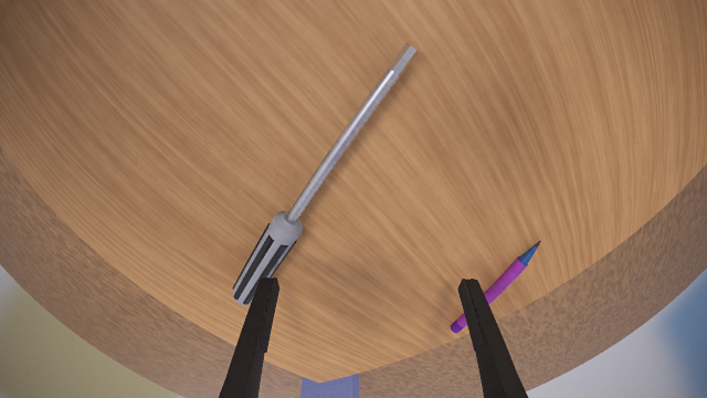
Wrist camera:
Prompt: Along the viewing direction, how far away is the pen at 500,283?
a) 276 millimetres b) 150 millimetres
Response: b

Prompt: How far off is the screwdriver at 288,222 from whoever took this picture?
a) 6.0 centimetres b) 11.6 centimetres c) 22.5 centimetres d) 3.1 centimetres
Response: b

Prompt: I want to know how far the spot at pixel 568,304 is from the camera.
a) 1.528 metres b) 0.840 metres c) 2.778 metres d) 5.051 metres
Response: a

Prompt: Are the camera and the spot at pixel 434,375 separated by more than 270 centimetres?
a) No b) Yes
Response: a

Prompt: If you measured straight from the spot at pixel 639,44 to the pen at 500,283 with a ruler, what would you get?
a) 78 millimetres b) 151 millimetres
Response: b

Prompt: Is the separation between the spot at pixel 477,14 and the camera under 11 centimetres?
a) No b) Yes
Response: b

